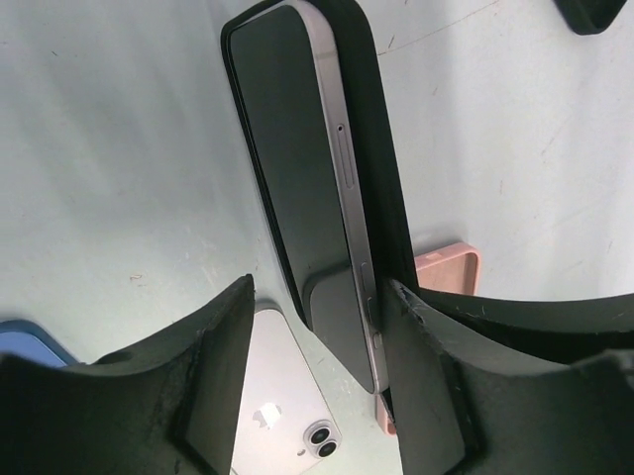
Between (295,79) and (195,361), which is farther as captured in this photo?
(295,79)

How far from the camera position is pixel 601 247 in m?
0.346

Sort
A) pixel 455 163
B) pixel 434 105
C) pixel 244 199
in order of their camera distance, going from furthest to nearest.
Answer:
pixel 455 163 → pixel 434 105 → pixel 244 199

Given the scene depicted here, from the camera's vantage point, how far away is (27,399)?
3.9 centimetres

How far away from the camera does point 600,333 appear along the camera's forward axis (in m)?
0.107

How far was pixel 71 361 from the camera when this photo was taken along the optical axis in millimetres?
174

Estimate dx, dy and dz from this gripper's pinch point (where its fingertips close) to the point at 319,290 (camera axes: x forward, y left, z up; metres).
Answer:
(0.015, -0.001, -0.004)

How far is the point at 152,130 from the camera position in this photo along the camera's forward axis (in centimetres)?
15.5

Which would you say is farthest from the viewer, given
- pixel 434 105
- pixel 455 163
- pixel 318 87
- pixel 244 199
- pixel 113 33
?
pixel 455 163

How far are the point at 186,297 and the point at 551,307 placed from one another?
15.6cm

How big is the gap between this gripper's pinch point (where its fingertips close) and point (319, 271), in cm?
0.8

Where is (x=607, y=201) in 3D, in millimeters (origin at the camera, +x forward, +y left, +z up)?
(321, -241, 33)

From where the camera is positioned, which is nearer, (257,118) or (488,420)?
(488,420)

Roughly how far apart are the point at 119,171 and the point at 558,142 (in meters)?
0.272

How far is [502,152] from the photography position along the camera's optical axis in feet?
0.806

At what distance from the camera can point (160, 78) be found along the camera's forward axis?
14.9cm

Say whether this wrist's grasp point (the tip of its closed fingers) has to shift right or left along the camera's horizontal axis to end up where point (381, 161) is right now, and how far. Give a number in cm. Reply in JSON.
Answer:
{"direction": "right", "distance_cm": 2.0}

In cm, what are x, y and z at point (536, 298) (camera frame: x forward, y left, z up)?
(33.1, -18.6, -5.0)

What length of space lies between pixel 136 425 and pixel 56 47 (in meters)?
0.136

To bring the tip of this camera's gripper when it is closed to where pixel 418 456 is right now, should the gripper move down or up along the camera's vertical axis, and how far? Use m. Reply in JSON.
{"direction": "down", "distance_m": 0.032}

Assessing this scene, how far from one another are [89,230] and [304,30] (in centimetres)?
12.1

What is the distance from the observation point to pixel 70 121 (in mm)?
142

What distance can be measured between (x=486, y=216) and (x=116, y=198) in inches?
8.77

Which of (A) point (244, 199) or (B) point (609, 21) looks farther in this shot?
(B) point (609, 21)

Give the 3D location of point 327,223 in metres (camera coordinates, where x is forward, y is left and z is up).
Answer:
(0.132, -0.002, 0.006)

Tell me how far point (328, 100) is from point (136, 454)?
0.090 meters

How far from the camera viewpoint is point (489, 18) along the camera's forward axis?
0.203 meters
